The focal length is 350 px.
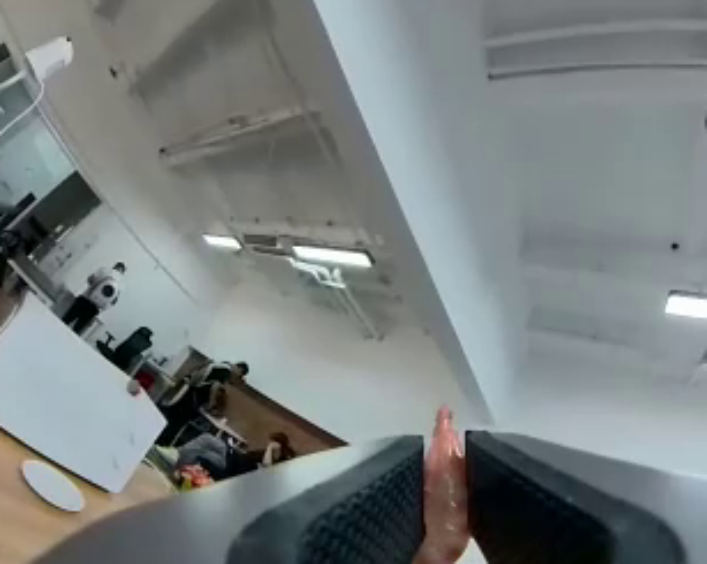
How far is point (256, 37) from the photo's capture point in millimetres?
3017

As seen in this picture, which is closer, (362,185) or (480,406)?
(362,185)

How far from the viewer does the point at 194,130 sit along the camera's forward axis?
16.120 feet

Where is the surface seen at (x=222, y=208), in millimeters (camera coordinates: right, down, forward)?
(-2327, -1258, 6070)

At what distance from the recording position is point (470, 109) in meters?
1.846

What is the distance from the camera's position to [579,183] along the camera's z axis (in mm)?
2130

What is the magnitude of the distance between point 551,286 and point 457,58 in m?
2.197

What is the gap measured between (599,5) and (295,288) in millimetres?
5375

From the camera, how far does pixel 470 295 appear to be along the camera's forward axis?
216.6 cm

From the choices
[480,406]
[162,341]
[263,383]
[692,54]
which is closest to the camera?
[692,54]

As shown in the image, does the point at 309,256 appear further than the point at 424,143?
Yes

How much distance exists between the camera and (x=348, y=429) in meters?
4.011

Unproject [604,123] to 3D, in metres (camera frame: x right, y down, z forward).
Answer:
(1.577, -1.038, 1.727)

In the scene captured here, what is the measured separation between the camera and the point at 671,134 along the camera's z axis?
1.473m

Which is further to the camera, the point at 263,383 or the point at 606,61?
the point at 263,383

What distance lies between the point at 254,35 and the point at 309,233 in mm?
2444

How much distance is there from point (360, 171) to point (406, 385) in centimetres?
313.8

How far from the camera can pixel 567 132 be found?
6.333 ft

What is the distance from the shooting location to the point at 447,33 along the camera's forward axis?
5.145 feet

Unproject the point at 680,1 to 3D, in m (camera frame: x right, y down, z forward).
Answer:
(1.647, -1.524, 0.986)

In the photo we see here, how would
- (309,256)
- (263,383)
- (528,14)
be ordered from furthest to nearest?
1. (263,383)
2. (309,256)
3. (528,14)

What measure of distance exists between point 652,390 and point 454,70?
331.3 cm

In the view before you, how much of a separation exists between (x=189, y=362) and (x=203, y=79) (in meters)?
4.565
